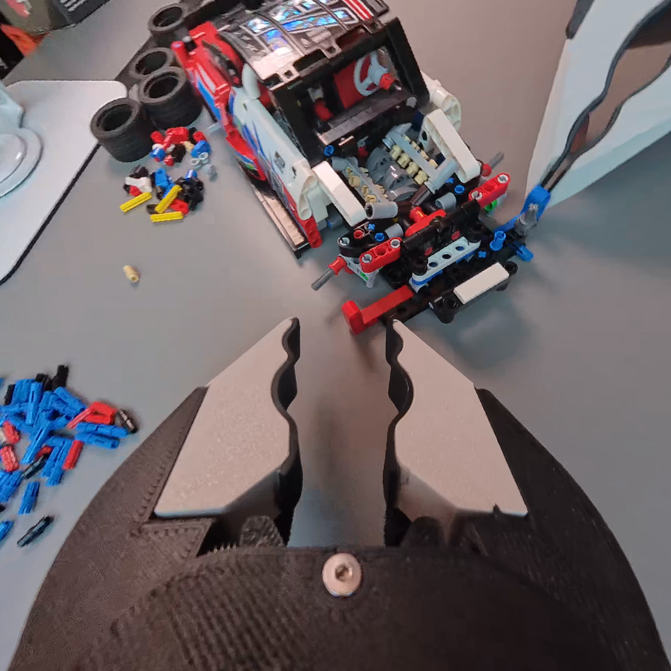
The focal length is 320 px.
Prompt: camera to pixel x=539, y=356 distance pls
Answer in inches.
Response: 6.1 inches

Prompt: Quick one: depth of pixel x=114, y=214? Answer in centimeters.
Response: 25.2 centimeters

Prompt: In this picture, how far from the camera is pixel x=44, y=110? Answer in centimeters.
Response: 32.0 centimeters

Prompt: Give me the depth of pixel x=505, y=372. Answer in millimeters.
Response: 155 millimeters

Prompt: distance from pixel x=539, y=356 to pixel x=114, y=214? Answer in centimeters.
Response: 29.9 centimeters

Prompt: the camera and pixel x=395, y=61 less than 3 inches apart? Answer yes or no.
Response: No

